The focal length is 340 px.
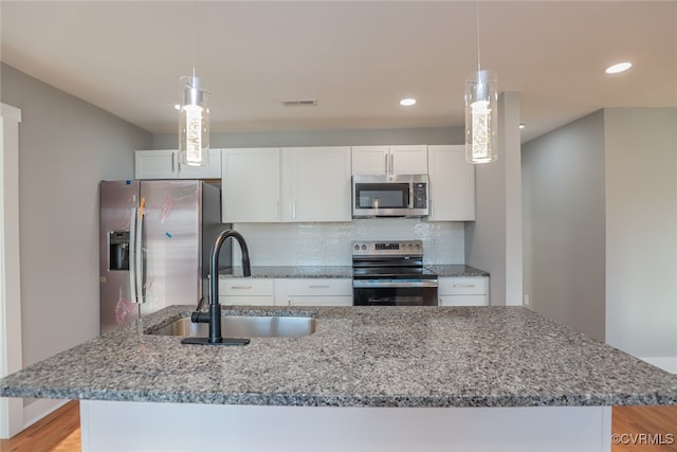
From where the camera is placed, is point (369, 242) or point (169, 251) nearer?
point (169, 251)

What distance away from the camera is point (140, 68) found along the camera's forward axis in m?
2.23

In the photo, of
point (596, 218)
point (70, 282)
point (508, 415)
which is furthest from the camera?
point (596, 218)

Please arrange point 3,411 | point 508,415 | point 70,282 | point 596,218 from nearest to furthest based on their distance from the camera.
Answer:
1. point 508,415
2. point 3,411
3. point 70,282
4. point 596,218

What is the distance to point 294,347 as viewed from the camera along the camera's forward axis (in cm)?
111

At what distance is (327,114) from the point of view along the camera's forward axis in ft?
10.5

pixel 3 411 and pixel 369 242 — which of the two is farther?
pixel 369 242

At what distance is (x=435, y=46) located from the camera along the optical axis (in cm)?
199

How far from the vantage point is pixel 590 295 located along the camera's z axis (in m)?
3.25

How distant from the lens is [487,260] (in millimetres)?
3064

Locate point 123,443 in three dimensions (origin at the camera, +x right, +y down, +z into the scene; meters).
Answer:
(-0.65, 0.66, 1.05)

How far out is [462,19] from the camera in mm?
1729

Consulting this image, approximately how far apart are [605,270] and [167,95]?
400 centimetres

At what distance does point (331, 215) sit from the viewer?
3.39 metres

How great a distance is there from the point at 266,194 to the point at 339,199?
723 millimetres

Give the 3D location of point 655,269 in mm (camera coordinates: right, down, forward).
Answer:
(2849, 390, 3094)

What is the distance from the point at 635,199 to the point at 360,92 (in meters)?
2.63

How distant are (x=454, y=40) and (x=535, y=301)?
3585mm

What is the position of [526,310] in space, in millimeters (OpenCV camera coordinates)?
(890, 401, 1631)

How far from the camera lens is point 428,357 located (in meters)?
1.01

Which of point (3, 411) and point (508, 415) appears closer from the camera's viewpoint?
point (508, 415)

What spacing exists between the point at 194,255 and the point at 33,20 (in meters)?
1.73

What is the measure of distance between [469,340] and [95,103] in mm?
3294
